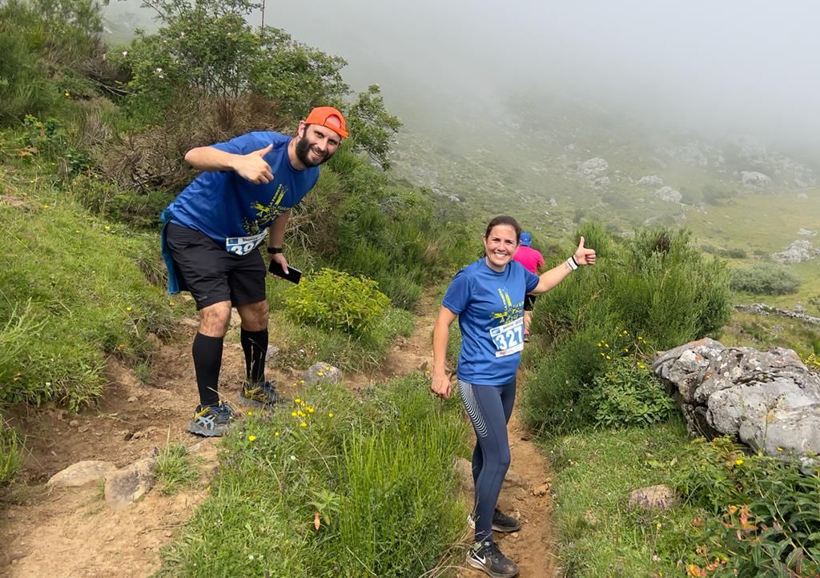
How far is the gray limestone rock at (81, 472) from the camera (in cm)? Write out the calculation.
Edge pixels: (46, 484), (116, 466)
Actual size ≈ 36.0 cm
Size in the image = √((116 − 46)² + (484 − 466)²) = 72 px
Focal length ≈ 500 px
Distance from the camera = focal length × actual size ÷ size in the image = 500 × 36.0 ÷ 72 = 250.0 cm
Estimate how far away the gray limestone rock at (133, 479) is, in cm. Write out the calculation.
Edge pixels: (103, 495), (155, 472)
Actual size ≈ 27.1 cm
Size in the image = √((155 − 103)² + (495 − 472)²) = 57 px
Distance from the camera = focal length × actual size ÷ size in the image = 500 × 27.1 ÷ 57 = 237.7 cm
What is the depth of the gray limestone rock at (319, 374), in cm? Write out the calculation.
Edge pixels: (301, 377), (341, 372)
Actual size ≈ 37.4 cm
Size in the image = √((341 − 301)² + (377 − 372)²) = 40 px
Distance from the camera = focal length × actual size ÷ size in the image = 500 × 37.4 ÷ 40 = 467.5 cm
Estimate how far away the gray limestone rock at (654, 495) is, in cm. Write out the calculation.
Edge pixels: (629, 497), (674, 497)
Actual size ≈ 28.5 cm
Size in the image = 674 − 629 = 45 px
Distance from the camera = focal length × actual size ÷ size in the image = 500 × 28.5 ÷ 45 = 316.7 cm
